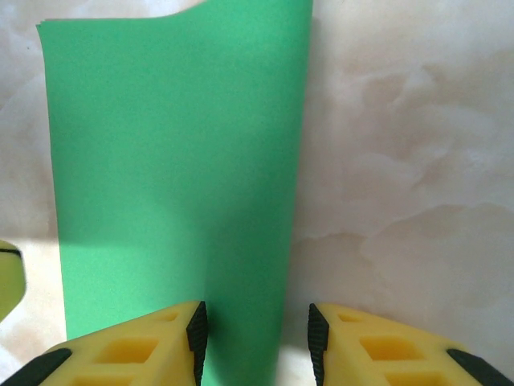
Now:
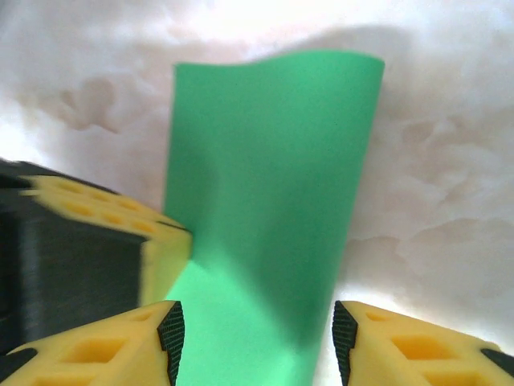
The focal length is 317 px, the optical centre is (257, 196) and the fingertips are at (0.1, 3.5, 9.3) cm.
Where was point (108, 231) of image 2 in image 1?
out of view
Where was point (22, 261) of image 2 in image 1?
out of view
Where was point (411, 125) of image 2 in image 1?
[374, 80]
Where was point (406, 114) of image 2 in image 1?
[367, 65]
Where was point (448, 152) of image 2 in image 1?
[425, 116]
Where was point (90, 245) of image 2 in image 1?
out of view
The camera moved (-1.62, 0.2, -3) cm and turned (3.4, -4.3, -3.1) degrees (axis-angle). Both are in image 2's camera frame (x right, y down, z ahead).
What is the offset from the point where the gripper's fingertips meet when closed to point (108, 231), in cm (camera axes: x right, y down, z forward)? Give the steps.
Same point in image 1: out of view, so can't triangulate
Depth ≈ 9.8 cm
Right of the camera = (x − centre x) × depth / focal length = (108 − 257) × 9.8 / 317 = -4.6 cm
Down from the camera = (y − centre y) × depth / focal length = (231 − 196) × 9.8 / 317 = 1.1 cm
From the fingertips = (right, down, depth) − fingertips = (-4.6, 1.1, 9.8) − (0.1, 3.5, 9.3) = (-4.7, -2.4, 0.5) cm
Would closing now pinch that exact spot? no
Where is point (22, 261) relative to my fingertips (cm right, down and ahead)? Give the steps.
Same point in image 1: out of view, so can't triangulate
Depth ≈ 8.4 cm
Right of the camera = (x − centre x) × depth / focal length = (22 − 257) × 8.4 / 317 = -6.2 cm
Down from the camera = (y − centre y) × depth / focal length = (261 − 196) × 8.4 / 317 = 1.7 cm
From the fingertips = (right, down, depth) − fingertips = (-6.2, 1.7, 8.4) − (0.1, 3.5, 9.3) = (-6.3, -1.8, -0.9) cm
Would closing now pinch that exact spot? no
